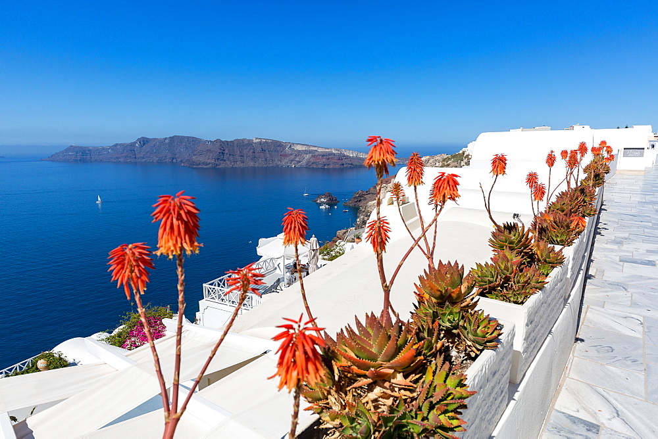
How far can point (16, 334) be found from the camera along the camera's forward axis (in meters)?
31.4

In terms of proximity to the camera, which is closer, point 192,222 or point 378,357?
point 192,222

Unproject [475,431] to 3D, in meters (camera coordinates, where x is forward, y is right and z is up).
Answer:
(2.53, 1.00, -1.45)

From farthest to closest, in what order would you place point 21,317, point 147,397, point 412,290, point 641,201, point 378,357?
point 21,317 > point 641,201 > point 412,290 > point 147,397 > point 378,357

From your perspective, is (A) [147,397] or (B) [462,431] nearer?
(B) [462,431]

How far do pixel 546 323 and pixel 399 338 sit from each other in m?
2.87

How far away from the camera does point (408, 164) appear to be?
11.8 feet

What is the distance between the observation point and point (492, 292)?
3818 mm

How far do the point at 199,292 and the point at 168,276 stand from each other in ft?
25.5

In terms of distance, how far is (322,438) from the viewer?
2.03 m

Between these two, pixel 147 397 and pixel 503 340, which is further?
pixel 147 397

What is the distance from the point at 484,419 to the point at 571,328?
3.26 metres

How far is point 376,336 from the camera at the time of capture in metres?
2.02

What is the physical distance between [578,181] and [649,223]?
2200 mm

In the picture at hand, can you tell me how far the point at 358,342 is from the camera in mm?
2041

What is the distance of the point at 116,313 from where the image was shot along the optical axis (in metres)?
34.5

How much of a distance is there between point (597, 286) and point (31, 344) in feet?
125

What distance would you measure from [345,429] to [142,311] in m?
1.11

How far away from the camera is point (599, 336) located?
540cm

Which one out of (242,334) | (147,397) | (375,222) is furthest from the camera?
(242,334)

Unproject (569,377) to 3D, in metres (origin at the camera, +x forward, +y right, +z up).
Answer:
(4.68, 3.04, -2.00)

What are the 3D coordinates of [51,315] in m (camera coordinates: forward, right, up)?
(34.19, -25.62, -8.84)

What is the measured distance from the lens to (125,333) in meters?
10.6
